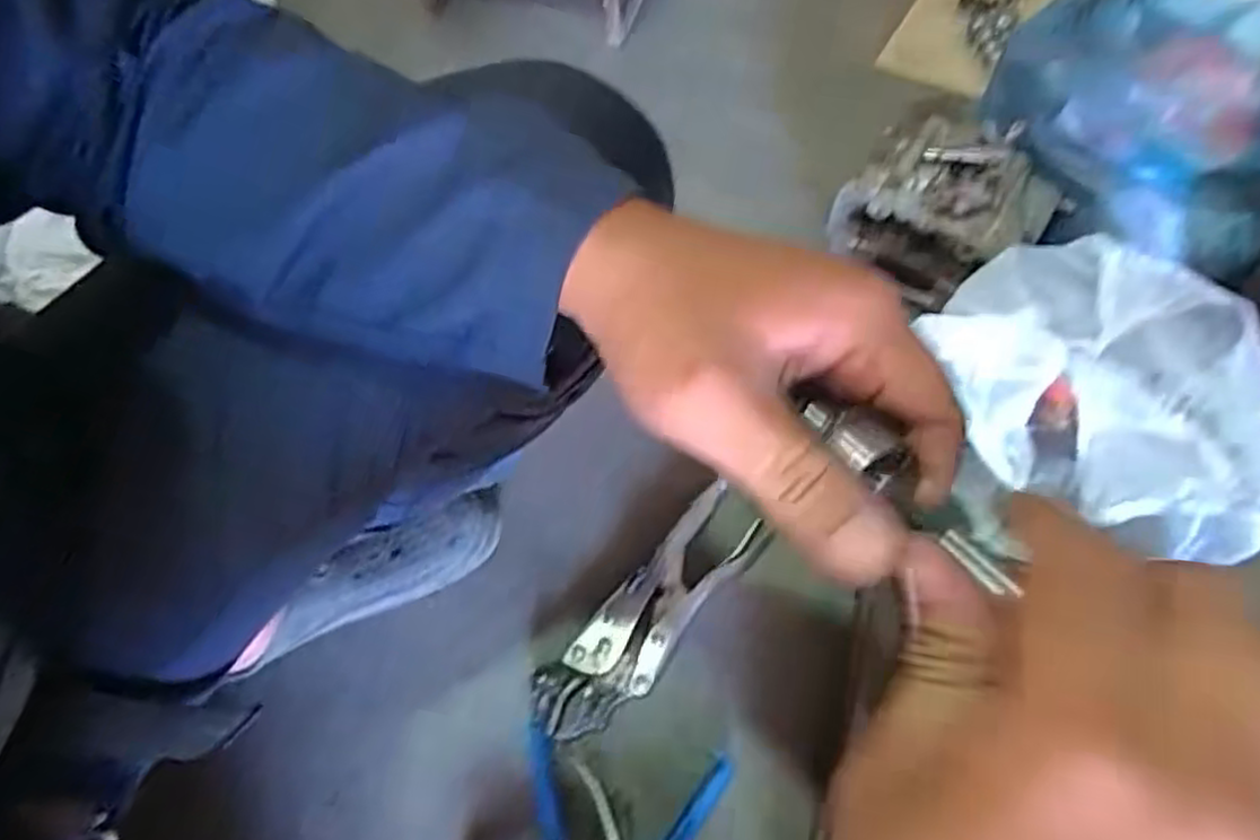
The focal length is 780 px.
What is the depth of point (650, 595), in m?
0.551
